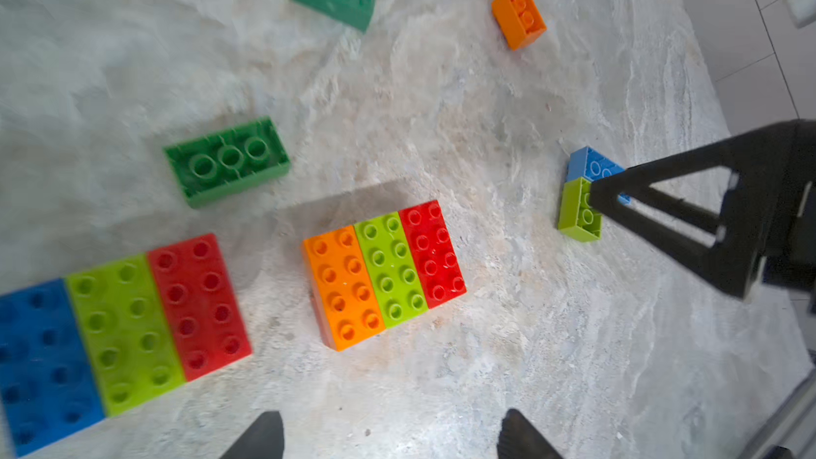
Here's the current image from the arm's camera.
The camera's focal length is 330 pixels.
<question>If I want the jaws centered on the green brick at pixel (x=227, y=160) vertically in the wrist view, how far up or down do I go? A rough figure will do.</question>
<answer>3 cm up</answer>
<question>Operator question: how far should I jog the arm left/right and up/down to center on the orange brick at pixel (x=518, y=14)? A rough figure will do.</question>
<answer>12 cm right, 12 cm up</answer>
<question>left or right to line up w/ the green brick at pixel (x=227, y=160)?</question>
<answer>left</answer>
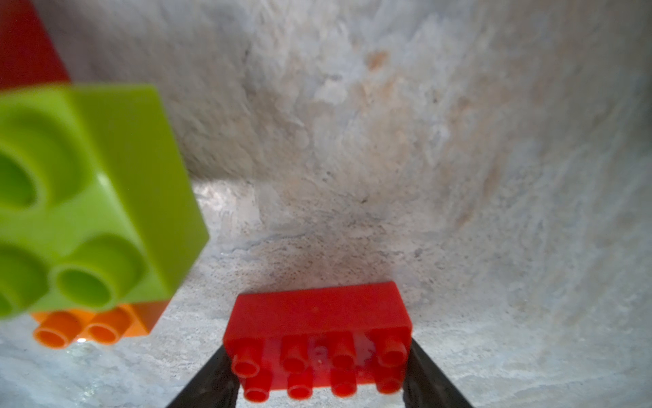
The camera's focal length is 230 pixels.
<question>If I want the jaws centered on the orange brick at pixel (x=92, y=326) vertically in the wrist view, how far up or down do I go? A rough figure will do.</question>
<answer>3 cm up</answer>
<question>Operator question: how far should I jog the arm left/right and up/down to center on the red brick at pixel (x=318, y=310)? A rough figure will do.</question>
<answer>0 cm right, 2 cm up</answer>
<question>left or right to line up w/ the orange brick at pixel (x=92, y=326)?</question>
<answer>left</answer>
